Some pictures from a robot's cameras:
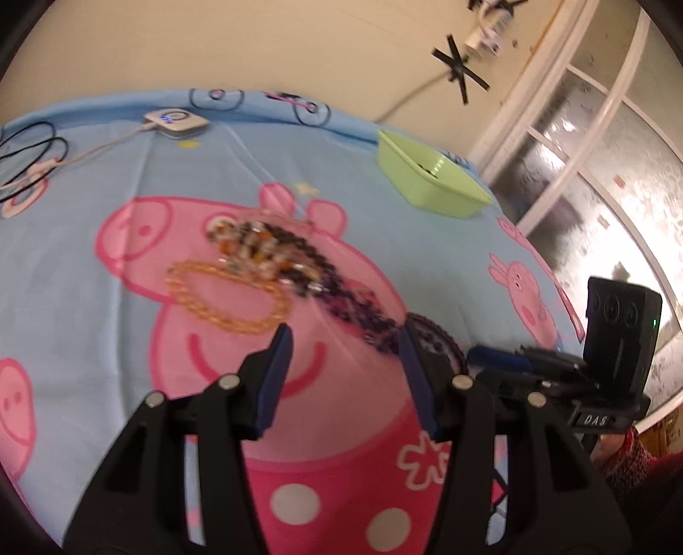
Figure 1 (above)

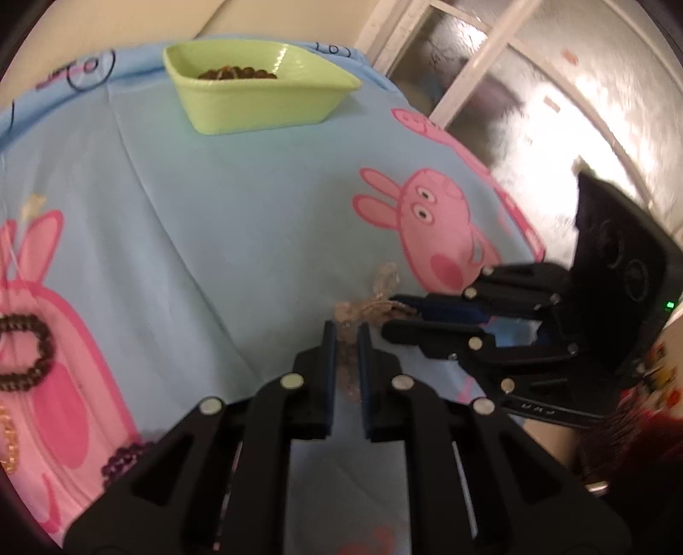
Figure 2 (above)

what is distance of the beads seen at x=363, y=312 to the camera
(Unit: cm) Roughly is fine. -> 14 centimeters
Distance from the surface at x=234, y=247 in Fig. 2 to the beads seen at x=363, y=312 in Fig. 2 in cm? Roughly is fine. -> 8 centimeters
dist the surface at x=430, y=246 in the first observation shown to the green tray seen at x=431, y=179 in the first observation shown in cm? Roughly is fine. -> 8 centimeters
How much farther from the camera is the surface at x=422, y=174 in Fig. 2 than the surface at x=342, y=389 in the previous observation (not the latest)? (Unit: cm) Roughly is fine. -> 11 centimeters
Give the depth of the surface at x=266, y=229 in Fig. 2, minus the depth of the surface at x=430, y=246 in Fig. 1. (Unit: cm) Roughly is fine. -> -14 centimeters
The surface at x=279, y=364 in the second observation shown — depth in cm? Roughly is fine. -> 11 centimeters
